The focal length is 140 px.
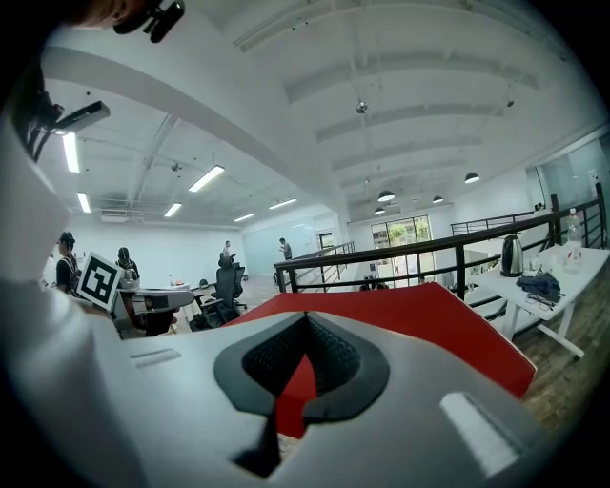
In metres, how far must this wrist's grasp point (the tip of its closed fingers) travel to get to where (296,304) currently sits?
0.905

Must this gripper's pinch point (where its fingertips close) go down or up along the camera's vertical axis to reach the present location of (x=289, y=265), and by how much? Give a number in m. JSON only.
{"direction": "down", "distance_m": 0.163}

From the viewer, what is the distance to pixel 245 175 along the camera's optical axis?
4.205m

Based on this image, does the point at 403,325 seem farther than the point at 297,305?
No

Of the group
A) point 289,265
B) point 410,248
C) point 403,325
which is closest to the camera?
point 403,325

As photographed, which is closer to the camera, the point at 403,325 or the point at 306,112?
the point at 403,325

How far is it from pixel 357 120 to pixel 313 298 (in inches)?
145.02

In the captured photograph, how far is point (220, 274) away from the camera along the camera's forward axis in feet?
5.638

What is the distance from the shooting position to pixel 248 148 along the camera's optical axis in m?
1.210

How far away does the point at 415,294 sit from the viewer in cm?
69.0

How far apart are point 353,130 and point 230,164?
332.0 centimetres

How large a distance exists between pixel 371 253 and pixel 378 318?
54.7cm

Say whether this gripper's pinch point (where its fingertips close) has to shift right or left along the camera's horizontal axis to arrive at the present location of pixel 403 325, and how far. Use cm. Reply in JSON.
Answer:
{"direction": "right", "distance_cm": 39.6}

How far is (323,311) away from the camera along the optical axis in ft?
2.529

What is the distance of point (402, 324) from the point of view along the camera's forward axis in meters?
0.477

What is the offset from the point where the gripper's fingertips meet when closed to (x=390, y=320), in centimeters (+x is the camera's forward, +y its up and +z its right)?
(42.4, -29.1, 36.9)

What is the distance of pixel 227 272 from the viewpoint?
1640mm

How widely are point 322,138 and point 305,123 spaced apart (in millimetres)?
636

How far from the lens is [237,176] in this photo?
163.77 inches

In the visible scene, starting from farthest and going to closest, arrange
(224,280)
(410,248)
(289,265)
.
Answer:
(224,280), (289,265), (410,248)

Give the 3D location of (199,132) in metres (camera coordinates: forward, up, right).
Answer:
(2.099, 2.222, -2.186)

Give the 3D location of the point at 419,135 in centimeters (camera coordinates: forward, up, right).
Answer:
(286.9, 299.1, 317.4)

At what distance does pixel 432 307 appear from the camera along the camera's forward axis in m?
0.508

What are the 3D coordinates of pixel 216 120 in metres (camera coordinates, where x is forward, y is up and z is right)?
(0.783, 0.914, -0.679)

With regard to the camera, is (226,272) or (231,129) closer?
(231,129)

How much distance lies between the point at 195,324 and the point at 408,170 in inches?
273.14

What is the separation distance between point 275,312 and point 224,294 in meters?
1.073
